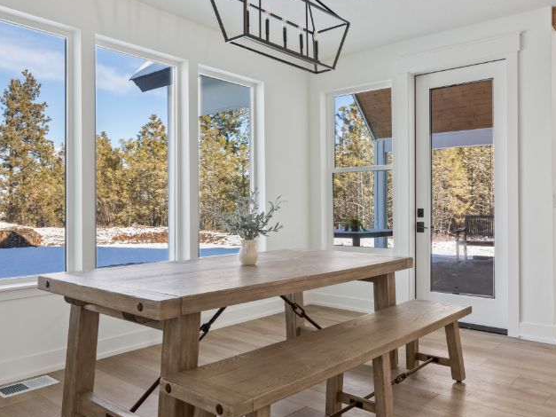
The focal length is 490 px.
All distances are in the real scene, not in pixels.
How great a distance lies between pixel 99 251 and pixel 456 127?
318 centimetres

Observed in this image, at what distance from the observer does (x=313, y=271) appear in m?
2.59

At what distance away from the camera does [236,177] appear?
15.4 feet

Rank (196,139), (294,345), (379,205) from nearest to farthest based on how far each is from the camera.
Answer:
(294,345)
(196,139)
(379,205)

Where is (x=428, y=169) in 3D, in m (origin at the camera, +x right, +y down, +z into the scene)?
(1.40, -0.36, 4.57)

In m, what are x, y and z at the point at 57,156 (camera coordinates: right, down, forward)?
(-1.53, -0.36, 3.37)

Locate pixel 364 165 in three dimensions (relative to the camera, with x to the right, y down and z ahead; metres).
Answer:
(0.88, -0.44, 5.06)

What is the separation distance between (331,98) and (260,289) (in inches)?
142

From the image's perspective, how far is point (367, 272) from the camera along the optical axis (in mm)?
2839

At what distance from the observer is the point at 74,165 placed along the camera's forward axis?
3.41m

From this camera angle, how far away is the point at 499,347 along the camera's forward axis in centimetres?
371

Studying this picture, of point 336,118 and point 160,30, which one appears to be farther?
point 336,118

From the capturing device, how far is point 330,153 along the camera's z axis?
5338mm

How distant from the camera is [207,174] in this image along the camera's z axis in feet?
14.4

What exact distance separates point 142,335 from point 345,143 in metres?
2.85

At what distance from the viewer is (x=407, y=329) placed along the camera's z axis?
2.53 m

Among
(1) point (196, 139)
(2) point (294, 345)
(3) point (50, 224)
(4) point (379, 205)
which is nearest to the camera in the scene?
(2) point (294, 345)

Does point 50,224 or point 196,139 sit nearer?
point 50,224

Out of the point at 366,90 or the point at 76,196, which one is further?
the point at 366,90

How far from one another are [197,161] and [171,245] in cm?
75

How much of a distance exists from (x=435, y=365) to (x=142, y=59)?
3183mm

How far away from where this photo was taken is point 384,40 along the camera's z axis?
4660 millimetres

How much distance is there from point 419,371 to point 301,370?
63.1 inches
